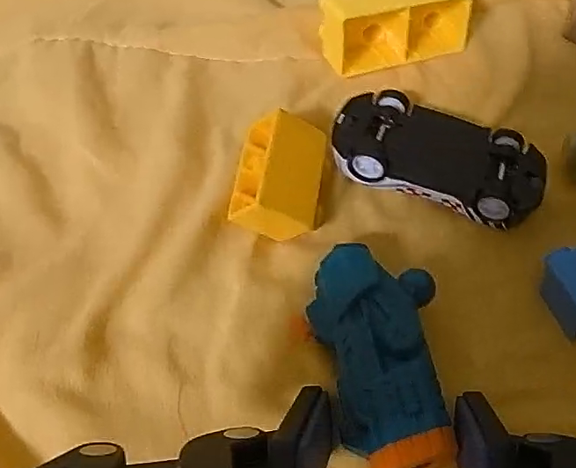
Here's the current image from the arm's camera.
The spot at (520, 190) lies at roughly 18.5 cm from the camera.
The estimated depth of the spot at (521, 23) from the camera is 23.4 cm.
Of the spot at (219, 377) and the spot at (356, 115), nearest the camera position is the spot at (219, 377).
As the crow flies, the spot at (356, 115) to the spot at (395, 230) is 3.7 cm.
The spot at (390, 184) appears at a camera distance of 19.2 cm.
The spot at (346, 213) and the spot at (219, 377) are 6.2 cm apart.
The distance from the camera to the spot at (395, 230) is 19.3 cm.
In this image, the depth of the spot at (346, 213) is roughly 19.6 cm.
